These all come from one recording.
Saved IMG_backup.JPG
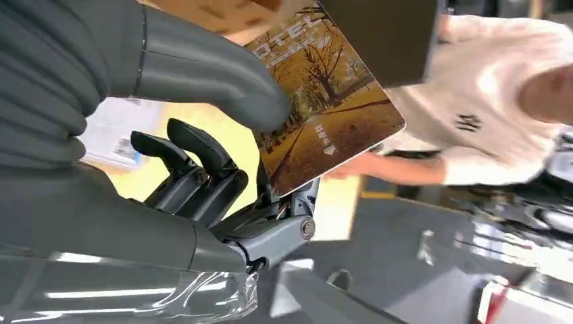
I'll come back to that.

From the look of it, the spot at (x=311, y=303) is 1.48m from the camera.
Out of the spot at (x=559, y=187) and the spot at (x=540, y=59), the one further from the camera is the spot at (x=559, y=187).
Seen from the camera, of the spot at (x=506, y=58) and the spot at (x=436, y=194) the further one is the spot at (x=436, y=194).
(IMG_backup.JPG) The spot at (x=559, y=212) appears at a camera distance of 1.53m.
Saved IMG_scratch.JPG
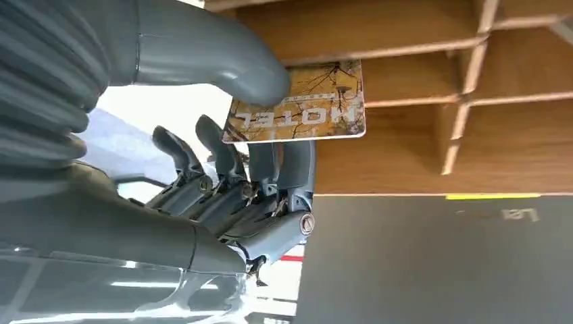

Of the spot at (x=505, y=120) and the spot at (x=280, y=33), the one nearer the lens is the spot at (x=280, y=33).
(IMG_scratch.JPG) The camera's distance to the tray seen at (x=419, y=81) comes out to 0.14m.
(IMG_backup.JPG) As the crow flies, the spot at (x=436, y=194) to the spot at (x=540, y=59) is 1.86m.
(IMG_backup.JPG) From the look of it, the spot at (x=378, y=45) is 0.35m from the camera.
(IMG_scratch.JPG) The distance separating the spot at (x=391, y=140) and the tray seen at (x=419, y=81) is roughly 0.05m.
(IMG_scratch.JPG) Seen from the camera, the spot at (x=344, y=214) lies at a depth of 0.32m.
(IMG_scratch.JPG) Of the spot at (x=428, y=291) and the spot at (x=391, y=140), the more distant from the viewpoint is the spot at (x=428, y=291).
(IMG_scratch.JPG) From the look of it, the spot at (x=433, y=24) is 0.11m from the camera.
